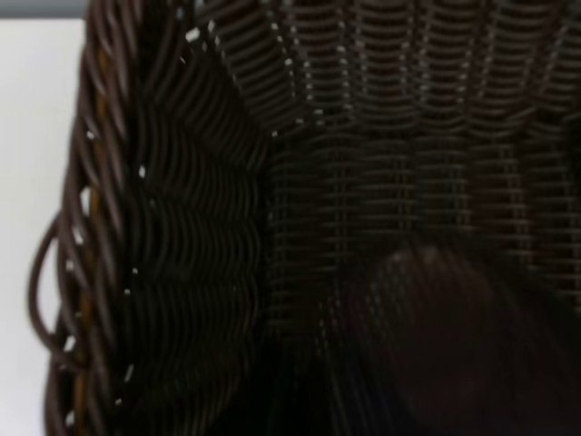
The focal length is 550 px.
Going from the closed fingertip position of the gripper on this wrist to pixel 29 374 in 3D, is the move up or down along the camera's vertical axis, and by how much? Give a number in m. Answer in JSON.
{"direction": "down", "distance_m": 0.027}

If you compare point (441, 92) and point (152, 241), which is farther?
point (441, 92)

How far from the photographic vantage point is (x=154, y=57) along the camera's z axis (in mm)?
144

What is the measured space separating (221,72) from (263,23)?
0.020 meters

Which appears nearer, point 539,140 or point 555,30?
point 555,30

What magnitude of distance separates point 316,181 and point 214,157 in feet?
0.151

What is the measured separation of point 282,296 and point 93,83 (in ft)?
0.341

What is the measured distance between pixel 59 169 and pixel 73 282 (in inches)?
4.42

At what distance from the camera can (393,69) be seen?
193mm

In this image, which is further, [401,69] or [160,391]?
[401,69]

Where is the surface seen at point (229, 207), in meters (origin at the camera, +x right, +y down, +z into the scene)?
(-0.022, -0.005, 0.186)

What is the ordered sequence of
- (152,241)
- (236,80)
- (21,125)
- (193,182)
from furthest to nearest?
(21,125), (236,80), (193,182), (152,241)

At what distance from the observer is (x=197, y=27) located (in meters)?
0.162

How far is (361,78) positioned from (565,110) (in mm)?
74

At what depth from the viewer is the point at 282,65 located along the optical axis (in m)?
0.191

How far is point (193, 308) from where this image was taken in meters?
0.162

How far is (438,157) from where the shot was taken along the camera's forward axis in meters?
0.207

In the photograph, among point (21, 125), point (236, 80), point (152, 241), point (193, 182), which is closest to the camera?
point (152, 241)

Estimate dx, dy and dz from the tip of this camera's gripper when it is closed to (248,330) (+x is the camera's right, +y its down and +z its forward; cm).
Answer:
(-2.0, 0.9, 7.2)

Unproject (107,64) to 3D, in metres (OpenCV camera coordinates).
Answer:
(-0.044, -0.037, 0.131)

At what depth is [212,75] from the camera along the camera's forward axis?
0.560 ft

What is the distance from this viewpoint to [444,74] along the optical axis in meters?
0.192

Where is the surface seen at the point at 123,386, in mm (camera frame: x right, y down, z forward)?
(-40, 38, 129)

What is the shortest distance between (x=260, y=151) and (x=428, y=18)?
0.073 m

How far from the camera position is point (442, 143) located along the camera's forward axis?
0.207m

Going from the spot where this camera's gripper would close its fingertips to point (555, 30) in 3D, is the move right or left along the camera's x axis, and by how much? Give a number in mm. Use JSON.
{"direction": "right", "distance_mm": 77}

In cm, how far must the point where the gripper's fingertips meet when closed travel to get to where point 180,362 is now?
4.9
